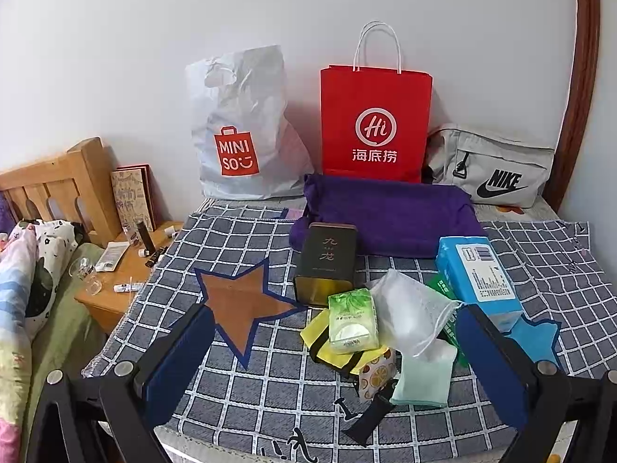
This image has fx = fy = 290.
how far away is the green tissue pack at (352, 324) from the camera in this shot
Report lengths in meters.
0.313m
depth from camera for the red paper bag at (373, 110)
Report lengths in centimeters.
54.9cm
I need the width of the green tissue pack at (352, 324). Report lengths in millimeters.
56mm
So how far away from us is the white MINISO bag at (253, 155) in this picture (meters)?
0.523m
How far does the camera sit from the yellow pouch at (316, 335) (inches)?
13.1in
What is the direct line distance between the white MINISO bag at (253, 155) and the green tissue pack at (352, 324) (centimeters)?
36.7cm
